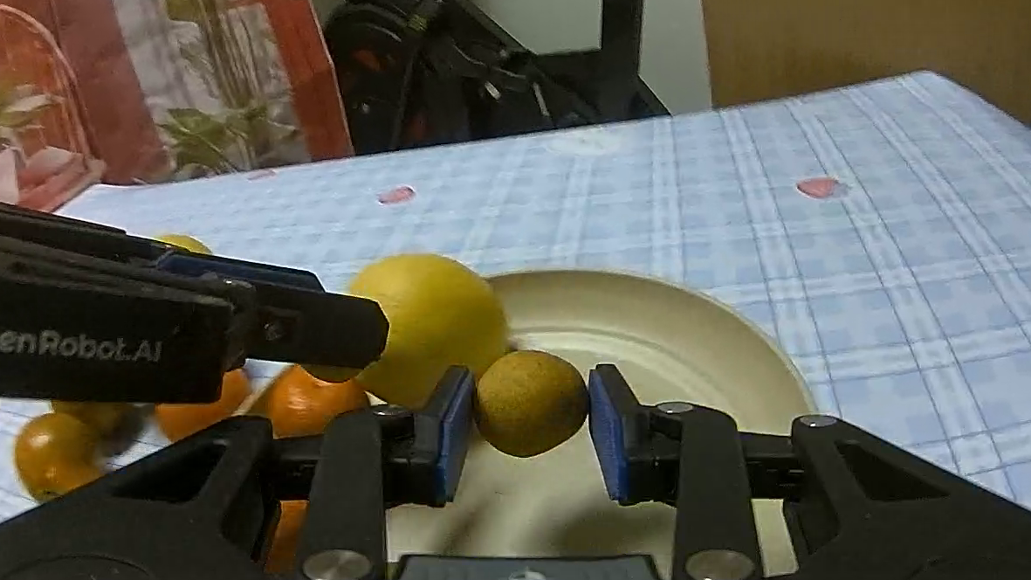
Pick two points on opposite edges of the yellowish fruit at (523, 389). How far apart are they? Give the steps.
Actual size ≈ 2.2 cm
Opposite edges: (505, 355), (553, 446)
Size in pixels = √((553 − 505)² + (446 − 355)²) = 103 px
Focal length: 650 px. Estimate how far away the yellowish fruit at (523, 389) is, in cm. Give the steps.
Distance = focal length × actual size ÷ size in pixels = 650 × 2.2 ÷ 103 = 13.9 cm
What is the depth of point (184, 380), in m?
0.10
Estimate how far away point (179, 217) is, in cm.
49.4
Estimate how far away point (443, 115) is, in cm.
129.2
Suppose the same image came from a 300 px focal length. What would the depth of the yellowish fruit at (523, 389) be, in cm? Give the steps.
Distance = focal length × actual size ÷ size in pixels = 300 × 2.2 ÷ 103 = 6.4 cm
